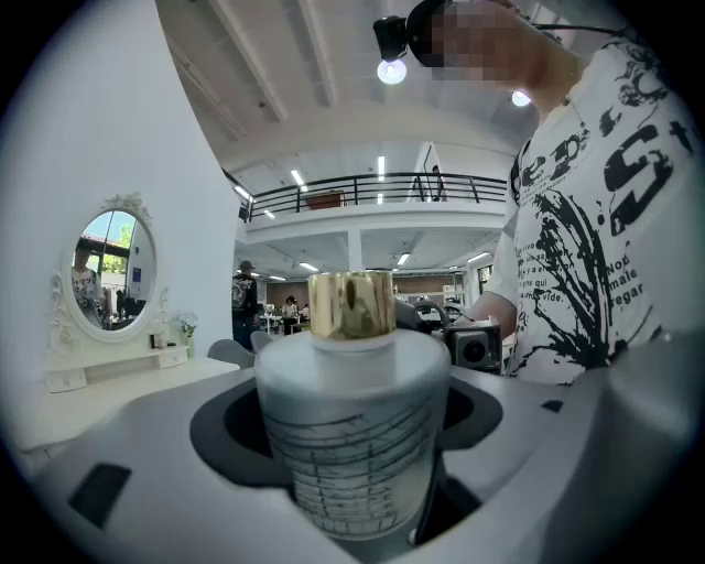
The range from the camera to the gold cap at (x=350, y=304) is 0.07 m.
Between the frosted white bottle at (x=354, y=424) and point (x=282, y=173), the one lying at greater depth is point (x=282, y=173).
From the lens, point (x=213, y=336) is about 0.99 m away.
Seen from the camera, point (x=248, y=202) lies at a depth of 3.53 m.
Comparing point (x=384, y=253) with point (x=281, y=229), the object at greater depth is point (x=384, y=253).
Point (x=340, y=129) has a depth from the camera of 3.18 m.
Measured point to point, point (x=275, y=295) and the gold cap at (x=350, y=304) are 7.04 m apart.
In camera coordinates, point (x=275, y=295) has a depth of 6.37 m.
